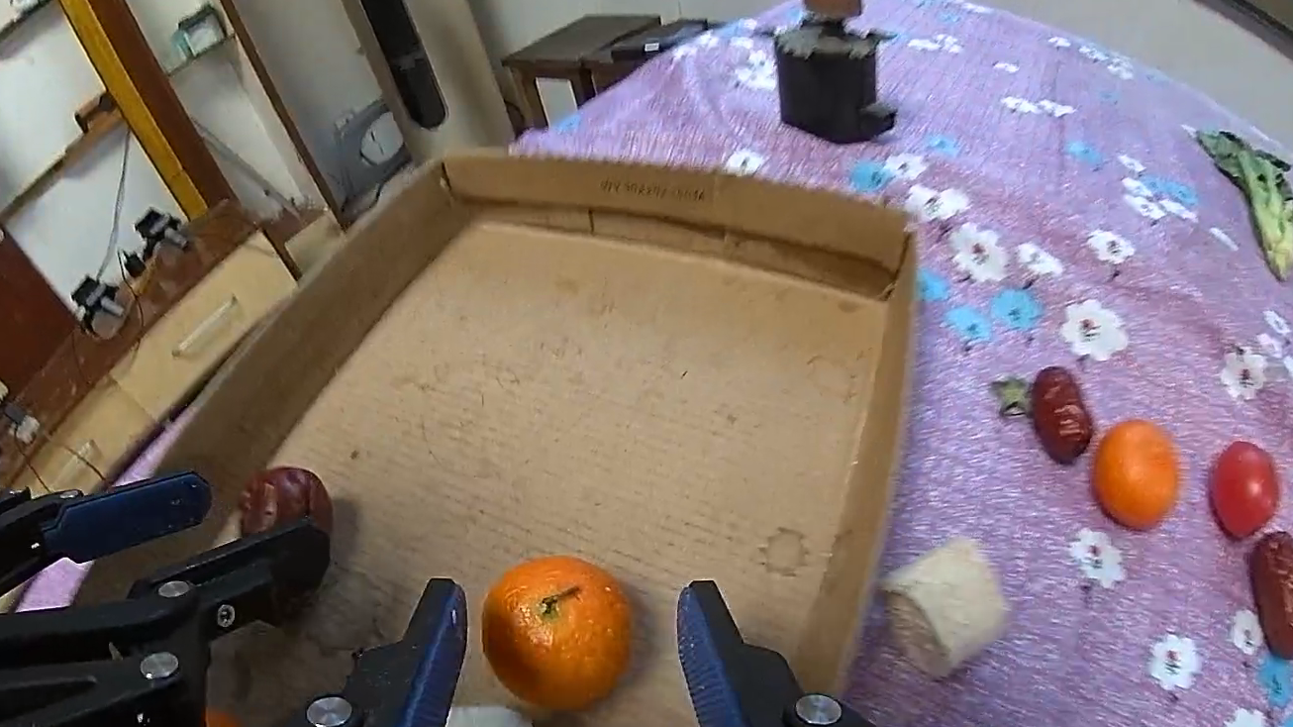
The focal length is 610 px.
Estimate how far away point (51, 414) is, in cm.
120.3
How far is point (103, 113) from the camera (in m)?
1.208
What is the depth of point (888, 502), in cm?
12.2
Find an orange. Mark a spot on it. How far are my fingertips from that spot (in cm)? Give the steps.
Where the fingertips would meet: pixel (571, 606), depth ≈ 12.9 cm
Orange: pixel (553, 621), depth ≈ 12.7 cm
Ahead = object depth - fingertip depth = 12.7 - 12.9 = -0.2 cm
Right of the fingertips ≈ -0.4 cm
Down from the fingertips ≈ 0.3 cm
Total distance = √(ahead² + right² + down²) = √((-0.2)² + (-0.4)² + 0.3²) = 0.5 cm
